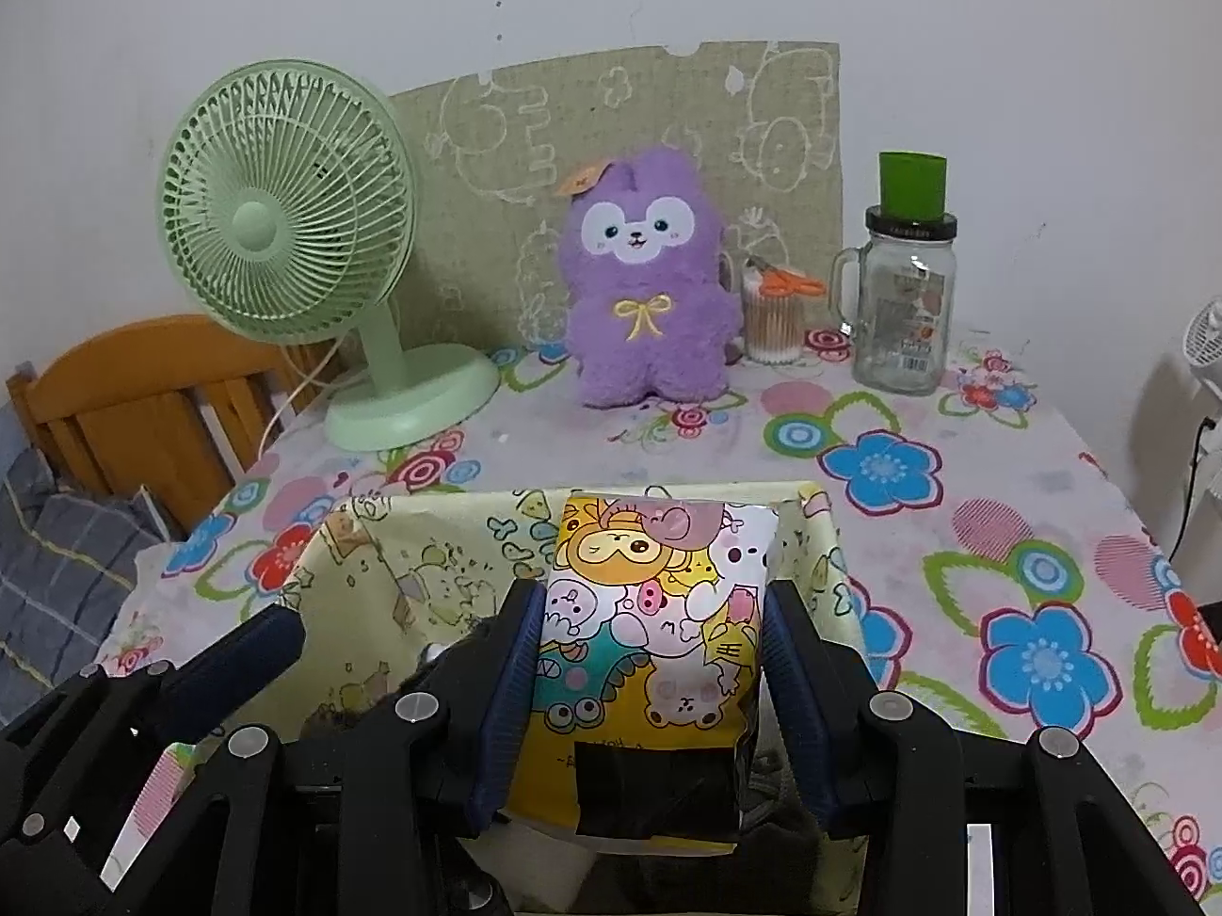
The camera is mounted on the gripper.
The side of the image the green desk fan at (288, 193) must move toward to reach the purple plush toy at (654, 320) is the right.
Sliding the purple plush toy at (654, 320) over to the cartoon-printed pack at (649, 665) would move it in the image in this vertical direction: down.
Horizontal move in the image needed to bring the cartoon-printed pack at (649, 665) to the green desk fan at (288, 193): left.
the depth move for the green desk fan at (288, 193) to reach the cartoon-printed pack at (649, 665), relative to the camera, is closer
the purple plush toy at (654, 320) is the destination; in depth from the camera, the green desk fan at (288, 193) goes farther
